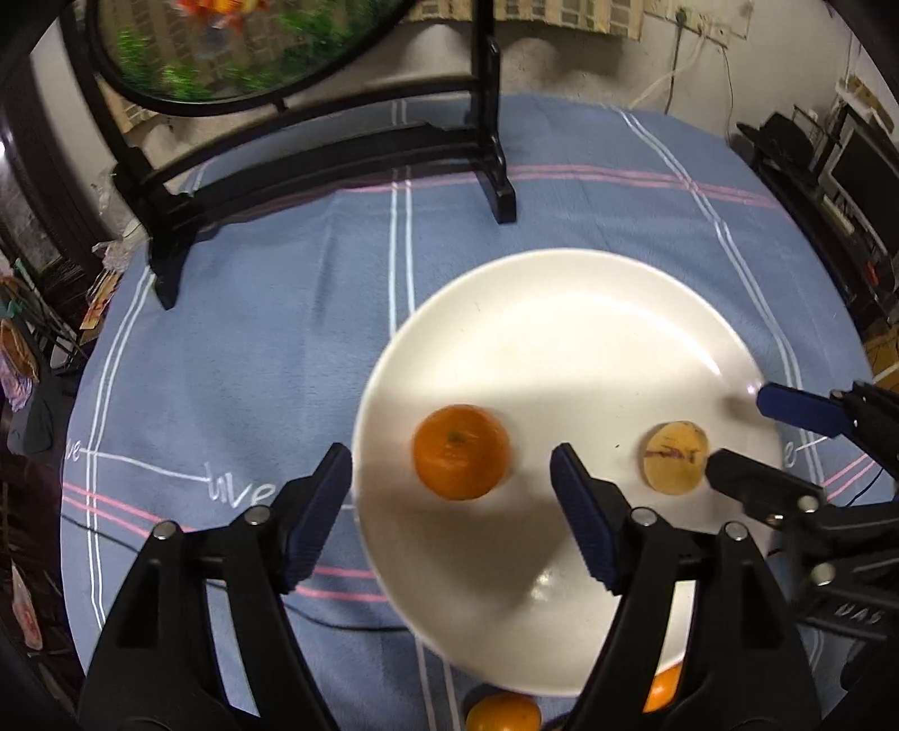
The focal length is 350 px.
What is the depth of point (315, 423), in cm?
19.6
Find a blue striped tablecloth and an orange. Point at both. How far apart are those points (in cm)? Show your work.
Blue striped tablecloth: at (253, 338), depth ~ 22.5 cm
Orange: at (461, 451), depth ~ 14.3 cm
Difference across the image ~ 15.8 cm
Depth difference = 22.5 - 14.3 = 8.2 cm
Distance = sqrt(difference across the image**2 + depth difference**2) = sqrt(15.8**2 + 8.2**2) = 17.8 cm
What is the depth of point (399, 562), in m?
0.139
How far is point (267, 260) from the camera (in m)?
0.262
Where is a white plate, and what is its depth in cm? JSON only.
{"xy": [562, 315], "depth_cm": 20.9}
